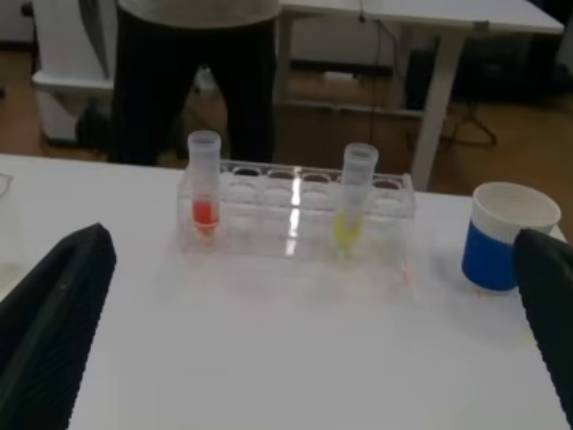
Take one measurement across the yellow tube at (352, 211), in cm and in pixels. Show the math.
True size: about 12.0 cm
Edges: (346, 255), (362, 143)
Apparent size = sqrt((362 - 346)^2 + (255 - 143)^2) = 113 px
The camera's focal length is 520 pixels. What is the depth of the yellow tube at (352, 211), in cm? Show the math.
Distance from the camera = focal length * true size / apparent size = 520 * 12.0 / 113 = 55.2 cm
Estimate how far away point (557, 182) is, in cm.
226.8
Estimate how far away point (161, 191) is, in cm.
65.1
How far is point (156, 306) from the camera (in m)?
0.487
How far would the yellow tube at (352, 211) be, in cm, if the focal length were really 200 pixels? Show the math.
Distance from the camera = focal length * true size / apparent size = 200 * 12.0 / 113 = 21.2 cm
